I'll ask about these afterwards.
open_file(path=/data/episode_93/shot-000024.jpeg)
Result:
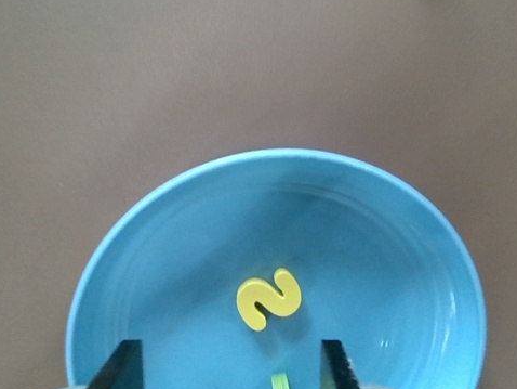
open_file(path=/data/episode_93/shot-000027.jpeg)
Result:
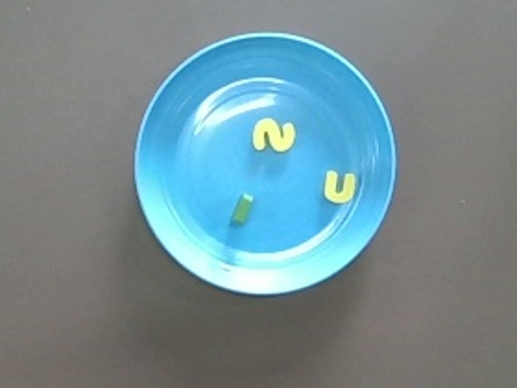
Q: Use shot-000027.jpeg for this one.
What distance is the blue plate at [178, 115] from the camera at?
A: 54.7 cm
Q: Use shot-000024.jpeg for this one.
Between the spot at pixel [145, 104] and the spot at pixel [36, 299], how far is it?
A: 11.2 cm
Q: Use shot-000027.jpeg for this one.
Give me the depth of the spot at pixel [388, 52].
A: 57.9 cm
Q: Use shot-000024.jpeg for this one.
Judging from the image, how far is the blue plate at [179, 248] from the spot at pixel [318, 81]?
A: 10.3 cm
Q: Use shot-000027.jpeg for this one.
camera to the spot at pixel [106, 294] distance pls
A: 56.2 cm
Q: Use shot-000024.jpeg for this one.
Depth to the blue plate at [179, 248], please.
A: 19.8 cm
